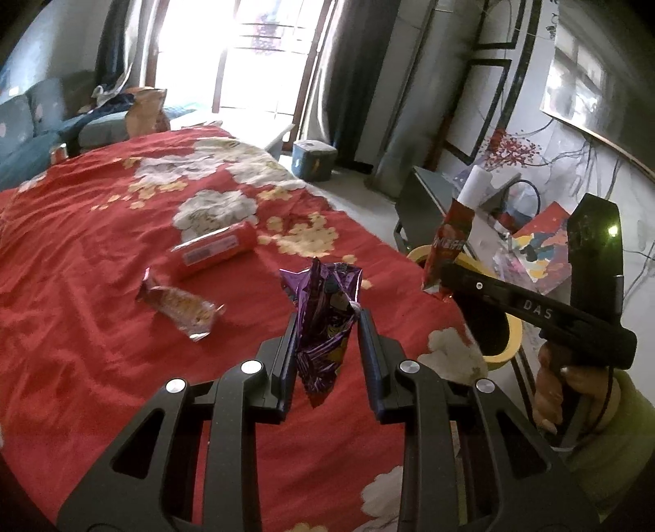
camera proximity point [313, 157] vs point [357, 287] ... point [357, 287]
farther target (point [154, 231], point [290, 76]) ... point [290, 76]
front-most of point [414, 363], point [358, 237] ... point [414, 363]
point [543, 231] distance to camera ... 27.1 inches
Euclidean point [313, 157]–point [154, 231] ... 61.2 inches
Euclidean distance point [290, 76] to point [357, 287] ... 91.6 inches
